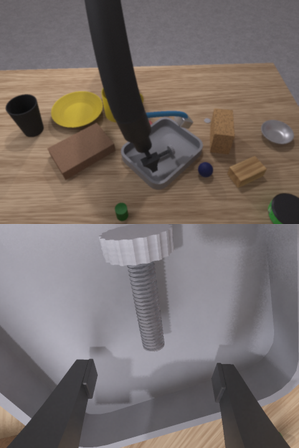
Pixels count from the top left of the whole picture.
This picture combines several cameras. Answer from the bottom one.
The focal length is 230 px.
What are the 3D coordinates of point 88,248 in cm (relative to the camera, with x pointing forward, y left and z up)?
(10.7, 2.8, 4.0)

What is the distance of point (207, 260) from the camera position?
112 mm

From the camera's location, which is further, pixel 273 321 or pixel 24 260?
pixel 273 321

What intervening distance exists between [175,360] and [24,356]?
92mm

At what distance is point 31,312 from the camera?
0.124 meters

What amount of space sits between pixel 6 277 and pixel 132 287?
63mm

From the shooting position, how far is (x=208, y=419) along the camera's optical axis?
145 mm

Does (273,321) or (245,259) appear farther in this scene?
(273,321)

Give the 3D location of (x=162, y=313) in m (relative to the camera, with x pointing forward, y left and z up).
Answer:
(0.128, -0.008, 0.013)

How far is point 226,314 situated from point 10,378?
12.6 cm

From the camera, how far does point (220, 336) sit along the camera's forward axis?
5.51 inches

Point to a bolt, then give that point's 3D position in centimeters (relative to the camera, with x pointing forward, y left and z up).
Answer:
(143, 276), at (9.5, 0.3, 2.4)

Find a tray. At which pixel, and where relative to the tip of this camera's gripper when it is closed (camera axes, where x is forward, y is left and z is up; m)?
[89,311], offset (-0.007, 0.036, 0.032)

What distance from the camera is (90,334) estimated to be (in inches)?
5.27

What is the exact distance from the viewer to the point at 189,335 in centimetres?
13.8

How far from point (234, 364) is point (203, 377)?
2.3 cm

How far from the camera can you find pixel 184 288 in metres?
0.120

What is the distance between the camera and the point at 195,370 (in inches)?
6.11
